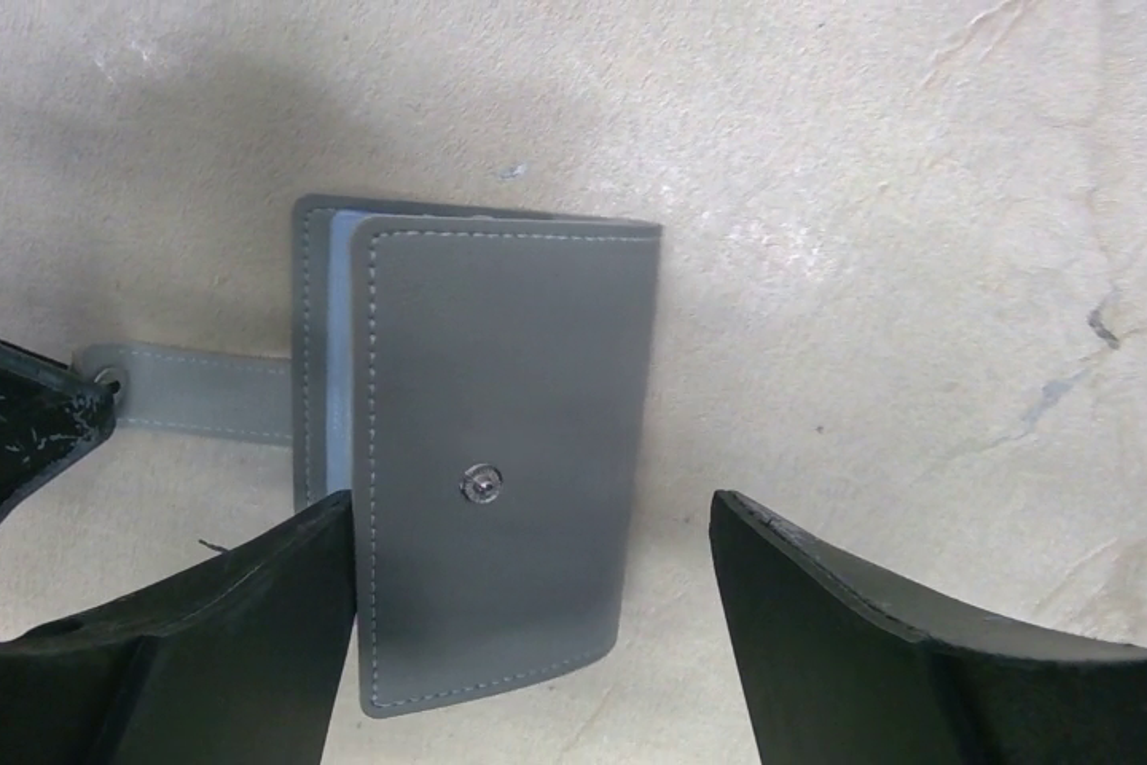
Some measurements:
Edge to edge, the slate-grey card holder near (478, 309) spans 9 centimeters.
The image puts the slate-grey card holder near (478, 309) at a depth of 13 centimeters.
